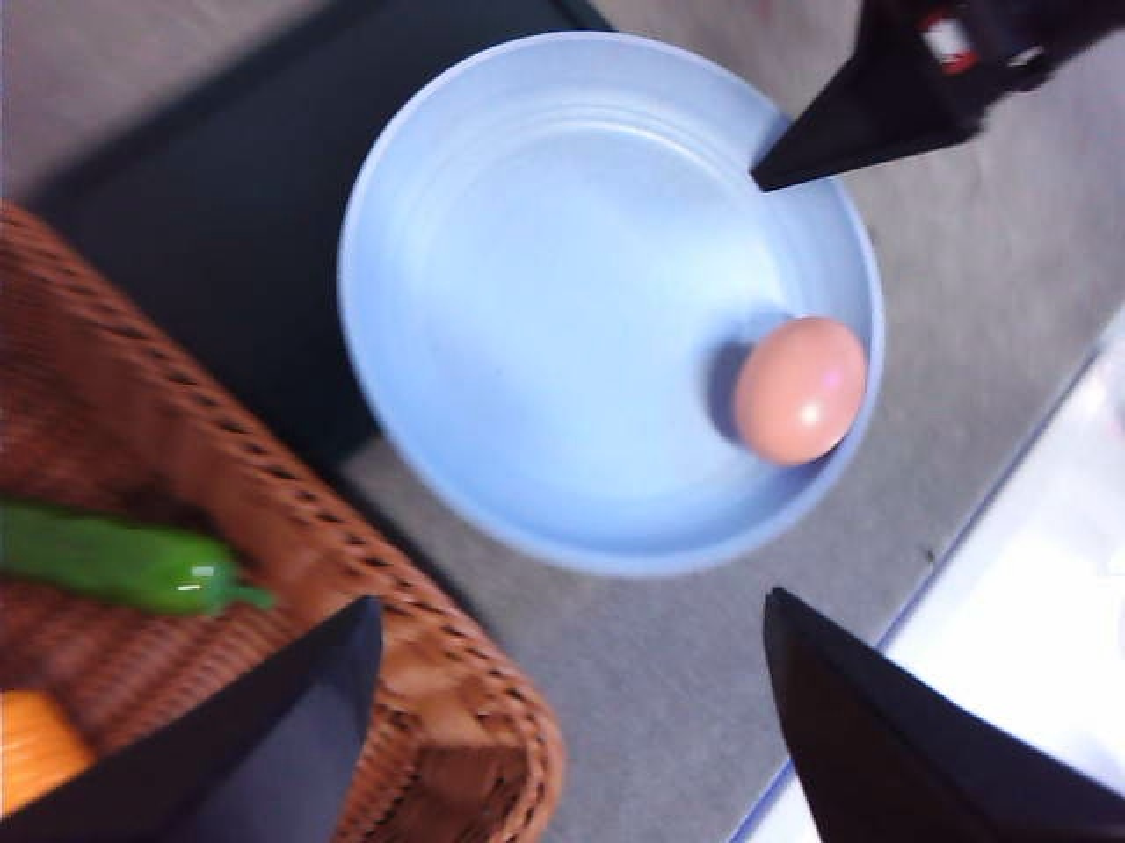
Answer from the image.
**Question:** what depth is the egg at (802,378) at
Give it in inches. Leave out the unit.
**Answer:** 11.1

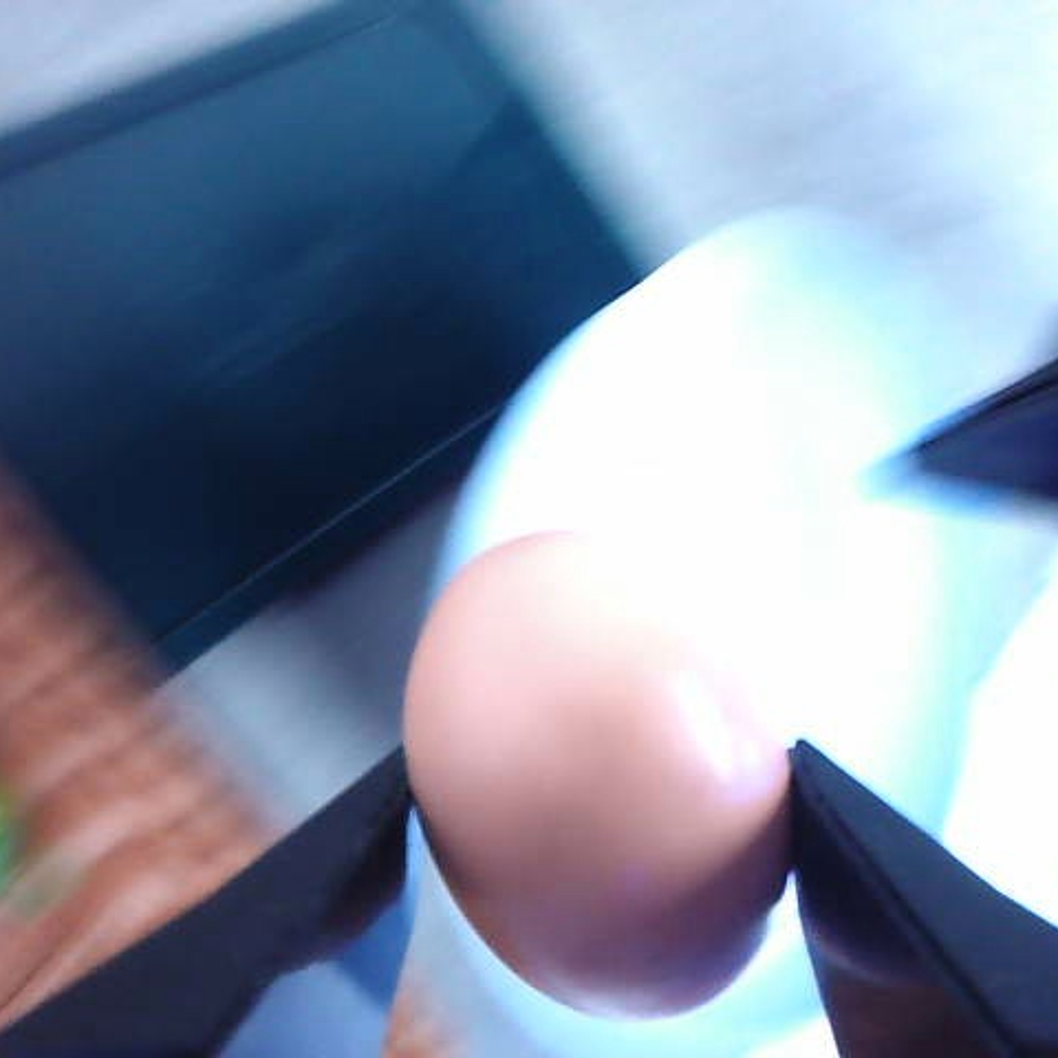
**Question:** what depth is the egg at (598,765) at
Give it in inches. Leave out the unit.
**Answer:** 4.1

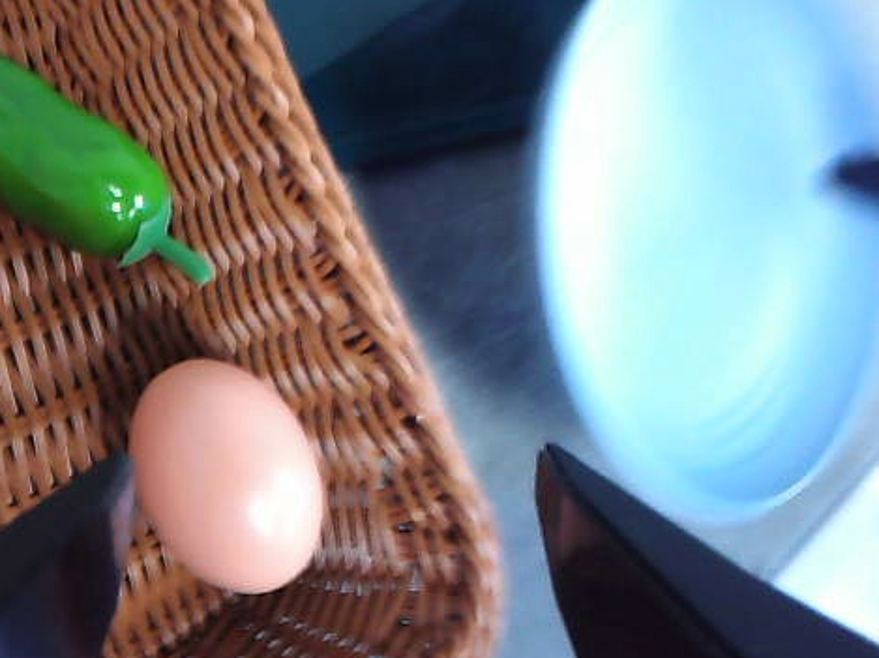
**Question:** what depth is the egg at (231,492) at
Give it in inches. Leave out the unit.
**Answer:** 7.9

